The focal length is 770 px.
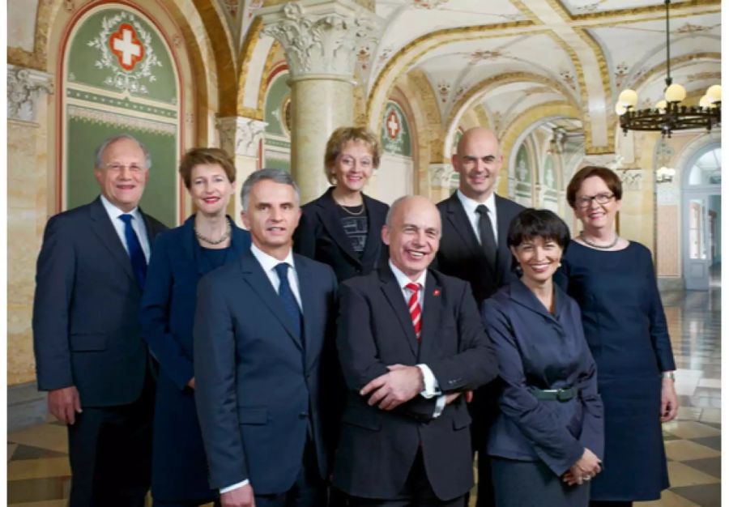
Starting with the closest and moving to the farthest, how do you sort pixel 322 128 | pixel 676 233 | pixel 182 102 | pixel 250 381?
pixel 250 381 < pixel 322 128 < pixel 182 102 < pixel 676 233

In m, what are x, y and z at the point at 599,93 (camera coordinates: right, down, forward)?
(4.25, -2.89, 13.91)

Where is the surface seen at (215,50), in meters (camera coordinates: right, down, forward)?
(-1.87, -2.54, 9.66)

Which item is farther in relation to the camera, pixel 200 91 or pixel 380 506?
pixel 200 91

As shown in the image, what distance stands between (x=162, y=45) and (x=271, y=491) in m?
7.55

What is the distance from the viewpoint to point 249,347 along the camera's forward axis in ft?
7.90

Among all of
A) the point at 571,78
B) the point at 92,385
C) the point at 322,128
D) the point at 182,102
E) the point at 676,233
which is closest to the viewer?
the point at 92,385

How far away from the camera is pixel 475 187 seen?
3133 mm

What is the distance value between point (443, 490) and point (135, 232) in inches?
66.5

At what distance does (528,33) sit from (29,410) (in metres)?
9.27

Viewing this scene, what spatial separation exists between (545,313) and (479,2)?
9.26 m

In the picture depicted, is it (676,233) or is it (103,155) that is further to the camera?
(676,233)

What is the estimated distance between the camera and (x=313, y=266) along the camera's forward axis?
8.57ft

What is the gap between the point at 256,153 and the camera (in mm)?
10125

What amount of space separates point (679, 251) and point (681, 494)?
1892 centimetres

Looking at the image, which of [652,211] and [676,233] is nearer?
[652,211]

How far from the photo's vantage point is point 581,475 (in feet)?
8.58

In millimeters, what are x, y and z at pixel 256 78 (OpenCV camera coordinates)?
(-1390, -2254, 9906)

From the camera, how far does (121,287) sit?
310 cm

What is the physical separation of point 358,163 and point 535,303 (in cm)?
99

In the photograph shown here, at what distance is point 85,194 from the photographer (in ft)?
25.8

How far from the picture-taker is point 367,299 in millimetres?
2477

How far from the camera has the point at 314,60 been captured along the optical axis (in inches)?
243
